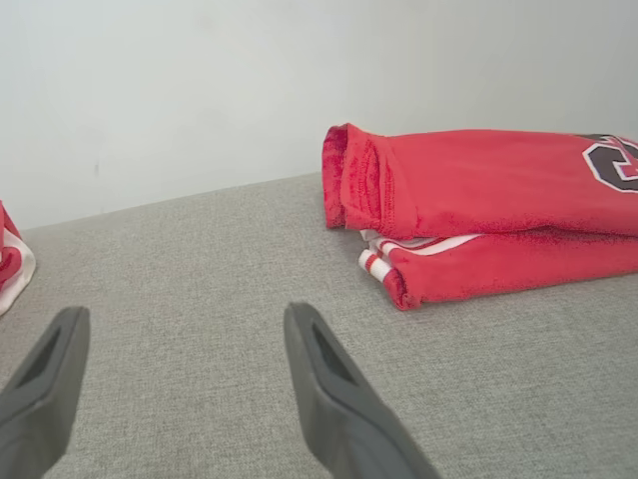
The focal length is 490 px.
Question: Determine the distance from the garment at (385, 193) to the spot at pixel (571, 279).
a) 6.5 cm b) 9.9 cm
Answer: b

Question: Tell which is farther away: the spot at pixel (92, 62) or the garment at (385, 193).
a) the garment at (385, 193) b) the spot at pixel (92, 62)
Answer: b

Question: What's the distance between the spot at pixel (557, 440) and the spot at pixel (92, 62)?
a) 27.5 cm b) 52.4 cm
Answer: b

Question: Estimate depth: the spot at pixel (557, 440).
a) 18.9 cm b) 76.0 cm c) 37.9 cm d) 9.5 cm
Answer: a

